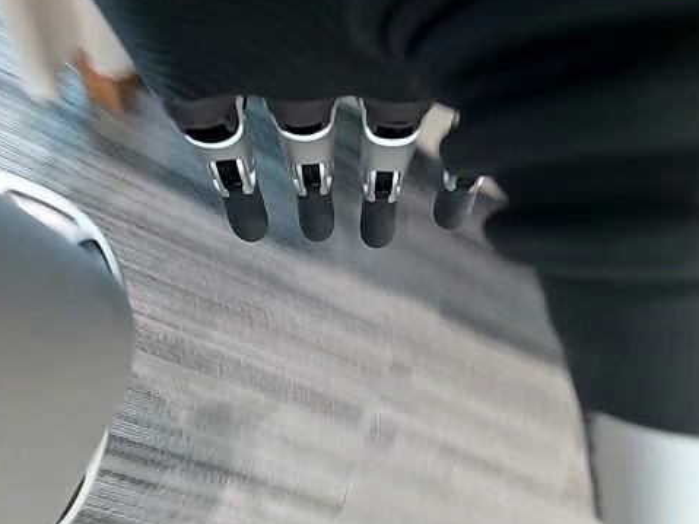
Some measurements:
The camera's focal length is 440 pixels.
From the lens, the spot at x=604, y=318 is about 6.2 cm away.
The spot at x=610, y=346 is at a depth of 6.3 cm.
From the viewpoint of this photo, the spot at x=0, y=415 is 10.0 cm away.
The spot at x=155, y=358 appears at a camera distance of 50.8 cm.
